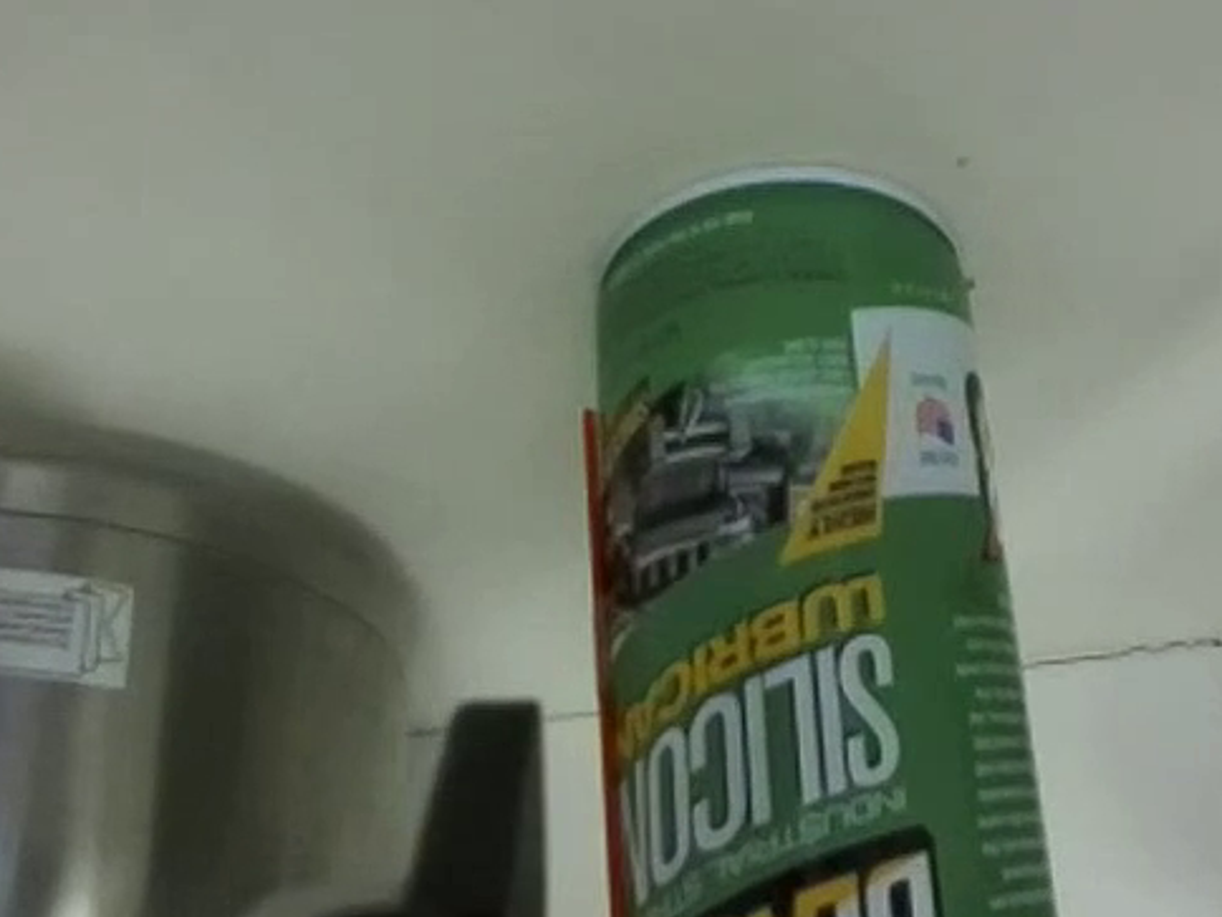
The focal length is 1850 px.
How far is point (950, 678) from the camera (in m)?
0.262
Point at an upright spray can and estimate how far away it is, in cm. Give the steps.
Position in the image: (801, 688)
Edge pixels: (601, 717), (1019, 659)
Size in pixels = sqrt((1019 - 601)^2 + (717 - 659)^2) = 422 px
Real size ≈ 6.2 cm
Depth = focal length * real size / size in pixels = 1850 * 6.2 / 422 = 27.2 cm
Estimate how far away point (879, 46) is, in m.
0.274
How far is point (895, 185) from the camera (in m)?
0.304
